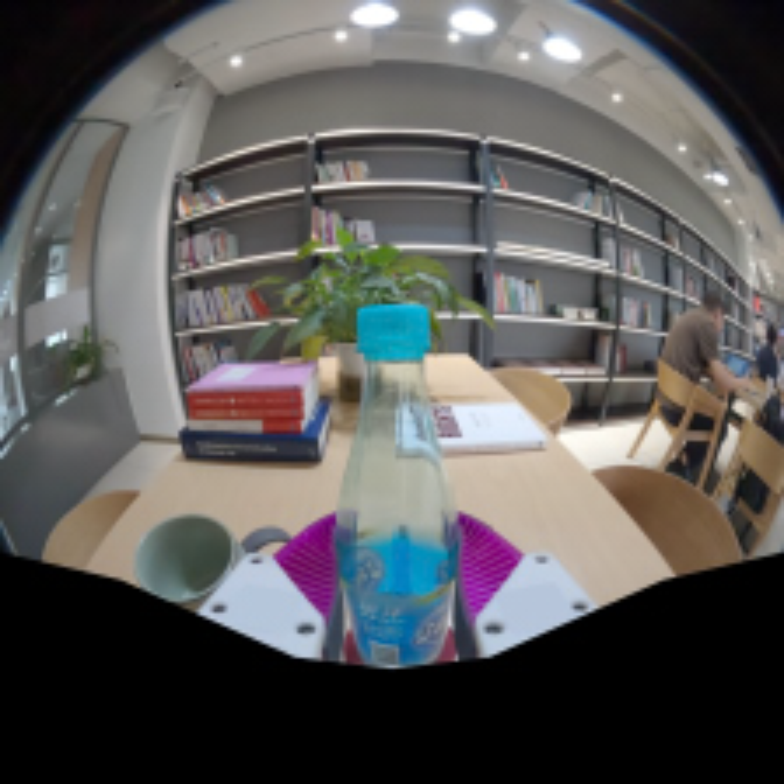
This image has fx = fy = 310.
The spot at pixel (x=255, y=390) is 114 mm above the work surface.
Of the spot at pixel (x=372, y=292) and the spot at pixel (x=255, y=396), the spot at pixel (x=372, y=292) is higher.
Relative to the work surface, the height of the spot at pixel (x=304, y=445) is 34 mm.
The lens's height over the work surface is 245 mm.
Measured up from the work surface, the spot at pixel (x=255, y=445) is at 33 mm.
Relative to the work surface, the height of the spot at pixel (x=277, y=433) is 49 mm.
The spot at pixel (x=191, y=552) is 51 mm above the work surface.
